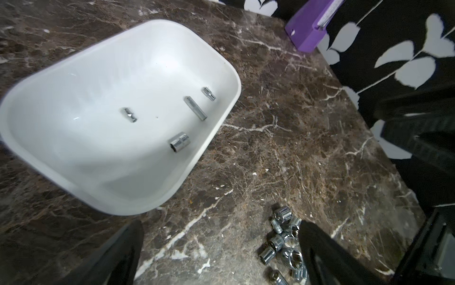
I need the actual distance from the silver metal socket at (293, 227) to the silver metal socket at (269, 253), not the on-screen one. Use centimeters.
roughly 5.9 cm
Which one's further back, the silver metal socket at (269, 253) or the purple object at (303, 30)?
the purple object
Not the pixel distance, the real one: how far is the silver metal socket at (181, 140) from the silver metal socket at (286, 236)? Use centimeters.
roughly 20.7 cm
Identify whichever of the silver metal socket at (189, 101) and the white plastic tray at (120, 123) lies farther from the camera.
the silver metal socket
